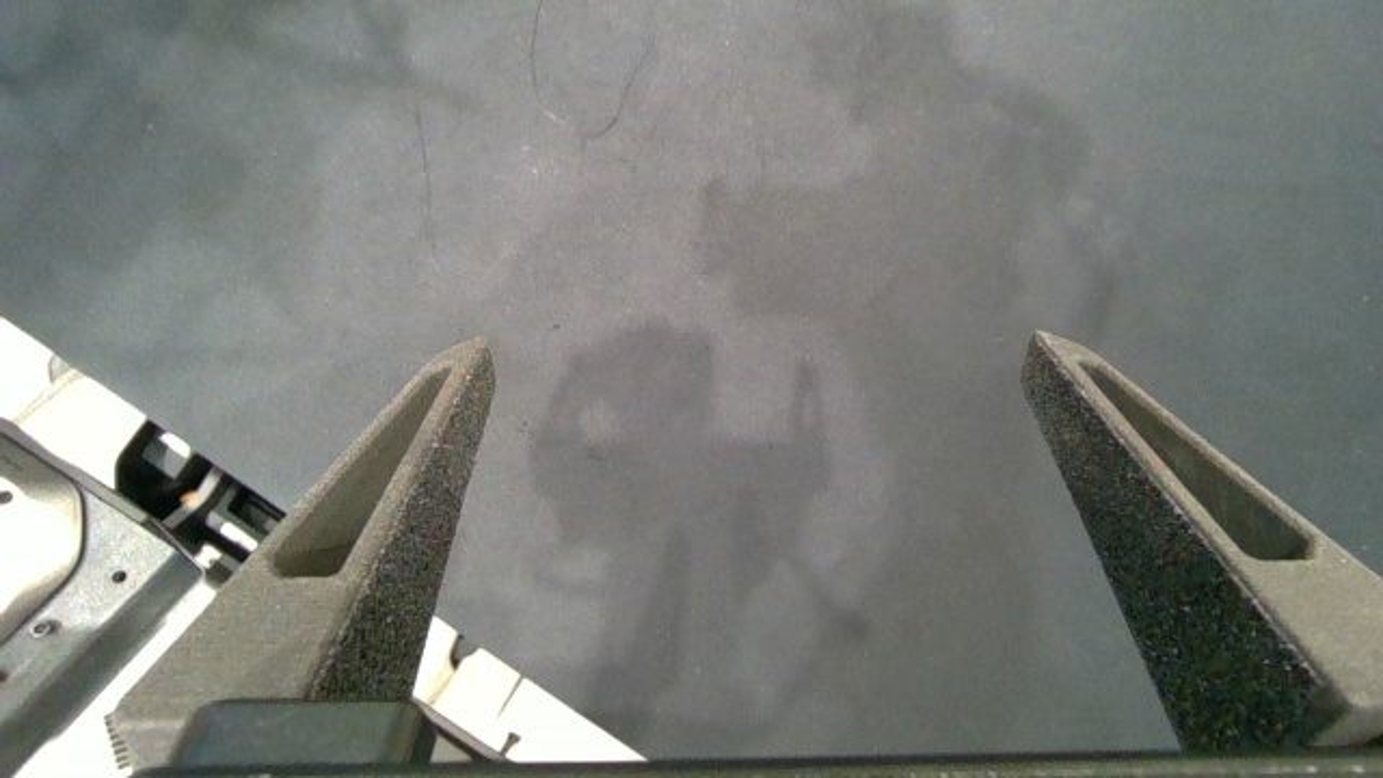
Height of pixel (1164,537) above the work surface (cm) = 23.0
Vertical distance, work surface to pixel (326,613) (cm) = 24.1
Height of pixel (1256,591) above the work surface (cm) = 24.4
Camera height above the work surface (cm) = 31.1
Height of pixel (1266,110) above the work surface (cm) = 0.0
